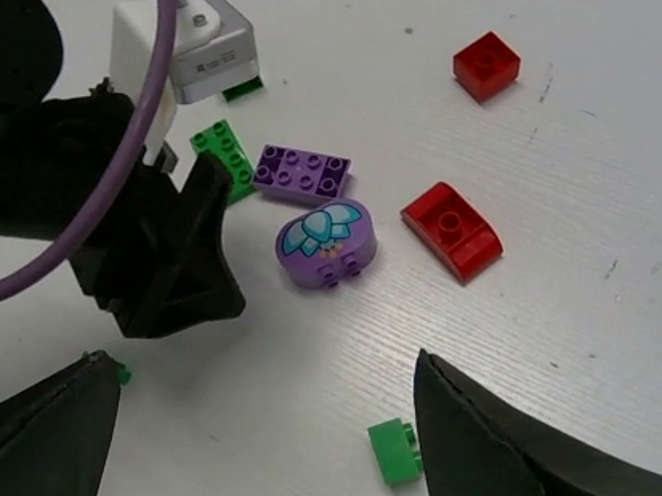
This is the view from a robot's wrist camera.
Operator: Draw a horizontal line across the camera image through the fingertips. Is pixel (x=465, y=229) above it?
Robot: Yes.
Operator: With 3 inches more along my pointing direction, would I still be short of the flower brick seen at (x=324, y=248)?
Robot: yes
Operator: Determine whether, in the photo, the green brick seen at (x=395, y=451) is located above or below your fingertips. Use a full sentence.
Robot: The green brick seen at (x=395, y=451) appears below the fingertips in the photo.
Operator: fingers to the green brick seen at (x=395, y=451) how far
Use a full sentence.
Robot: Measured from the fingertips, the green brick seen at (x=395, y=451) is 8 inches away.
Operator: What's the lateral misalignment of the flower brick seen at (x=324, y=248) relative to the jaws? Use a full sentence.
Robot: The sideways correction needed to align the end effector with the flower brick seen at (x=324, y=248) is 1 inch right.
